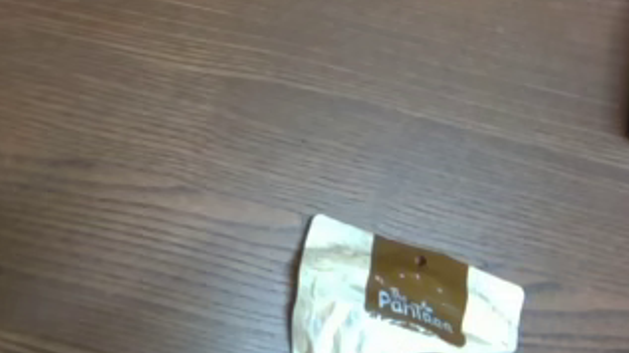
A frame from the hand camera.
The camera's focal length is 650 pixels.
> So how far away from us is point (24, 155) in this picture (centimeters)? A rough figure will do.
The depth of point (24, 155) is 42 cm.
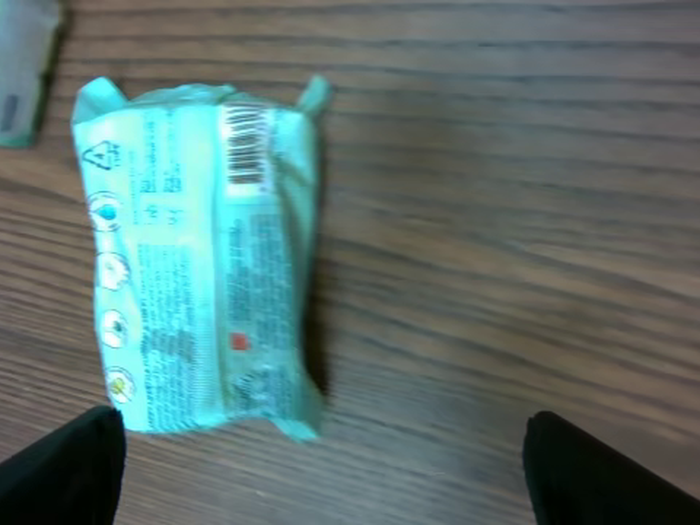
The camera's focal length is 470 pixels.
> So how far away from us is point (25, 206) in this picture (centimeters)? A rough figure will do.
The depth of point (25, 206) is 17 cm.
